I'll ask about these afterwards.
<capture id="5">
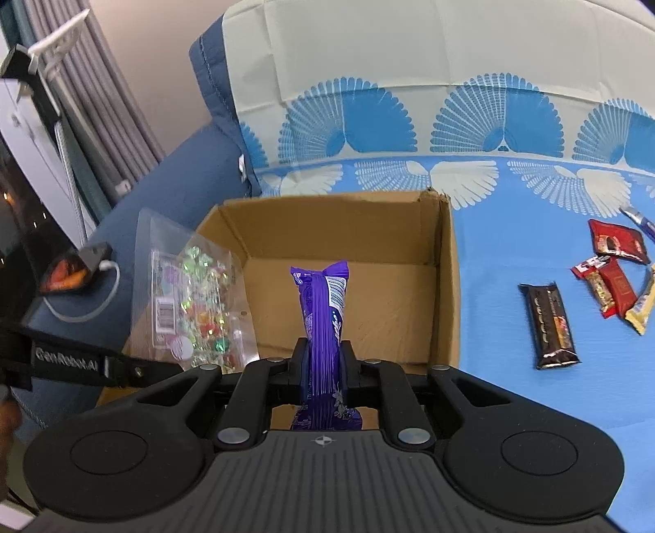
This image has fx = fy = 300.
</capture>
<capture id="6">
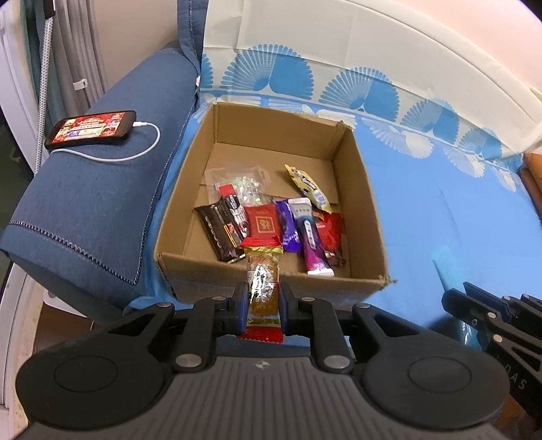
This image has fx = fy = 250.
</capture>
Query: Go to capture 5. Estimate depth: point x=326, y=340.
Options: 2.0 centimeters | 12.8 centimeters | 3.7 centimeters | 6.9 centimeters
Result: 12.8 centimeters
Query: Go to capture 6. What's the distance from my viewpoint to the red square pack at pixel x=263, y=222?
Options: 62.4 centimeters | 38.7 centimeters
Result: 38.7 centimeters
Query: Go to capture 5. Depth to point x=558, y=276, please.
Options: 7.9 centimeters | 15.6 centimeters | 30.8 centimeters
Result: 30.8 centimeters
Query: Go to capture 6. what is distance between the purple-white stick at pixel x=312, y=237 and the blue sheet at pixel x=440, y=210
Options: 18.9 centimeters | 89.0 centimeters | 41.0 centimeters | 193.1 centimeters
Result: 41.0 centimeters
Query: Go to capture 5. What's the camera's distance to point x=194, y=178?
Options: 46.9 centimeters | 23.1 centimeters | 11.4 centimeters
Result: 46.9 centimeters
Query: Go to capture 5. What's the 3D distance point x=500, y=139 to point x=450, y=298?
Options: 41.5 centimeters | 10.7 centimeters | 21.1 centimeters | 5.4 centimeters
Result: 41.5 centimeters
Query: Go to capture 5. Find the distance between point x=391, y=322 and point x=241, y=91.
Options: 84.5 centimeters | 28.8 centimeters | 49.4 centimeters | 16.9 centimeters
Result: 49.4 centimeters
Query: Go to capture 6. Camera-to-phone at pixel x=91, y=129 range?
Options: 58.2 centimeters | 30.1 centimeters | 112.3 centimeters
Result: 30.1 centimeters
